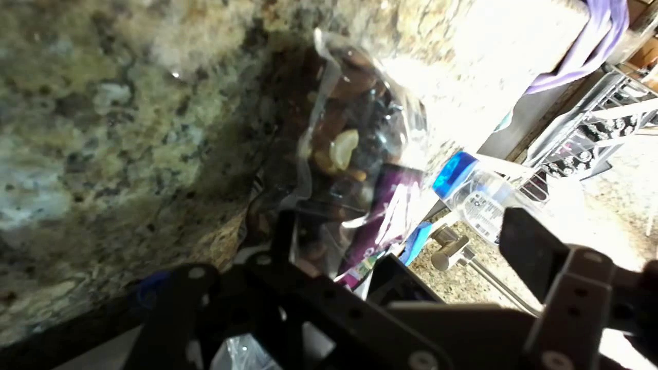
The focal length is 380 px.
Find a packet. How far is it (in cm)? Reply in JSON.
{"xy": [354, 149], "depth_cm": 15.3}
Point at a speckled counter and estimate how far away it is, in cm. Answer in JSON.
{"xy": [103, 129], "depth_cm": 12.3}
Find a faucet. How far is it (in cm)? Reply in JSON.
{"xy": [450, 248], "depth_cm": 90.5}
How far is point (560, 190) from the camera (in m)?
1.014
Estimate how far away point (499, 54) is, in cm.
33.6
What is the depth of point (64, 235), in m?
0.143
